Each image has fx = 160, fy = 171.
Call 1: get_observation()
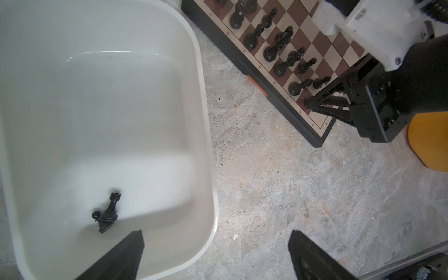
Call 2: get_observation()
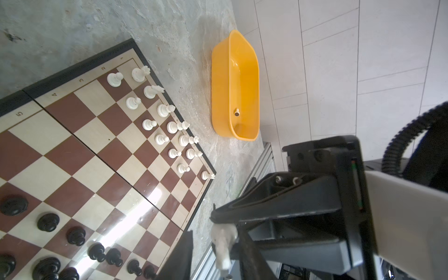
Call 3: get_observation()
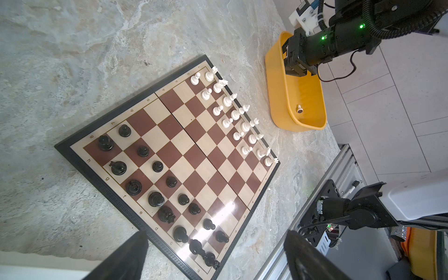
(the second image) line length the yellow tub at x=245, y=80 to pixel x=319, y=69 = 25 cm
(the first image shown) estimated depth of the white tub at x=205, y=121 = 16 cm
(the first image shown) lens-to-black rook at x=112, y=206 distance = 18 cm
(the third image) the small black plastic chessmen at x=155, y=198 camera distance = 22 cm
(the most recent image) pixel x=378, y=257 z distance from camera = 56 cm
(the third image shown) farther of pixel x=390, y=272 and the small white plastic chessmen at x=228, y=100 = pixel x=390, y=272
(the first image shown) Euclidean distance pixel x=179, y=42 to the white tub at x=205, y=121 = 9 cm
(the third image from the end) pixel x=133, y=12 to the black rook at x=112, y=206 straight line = 19 cm
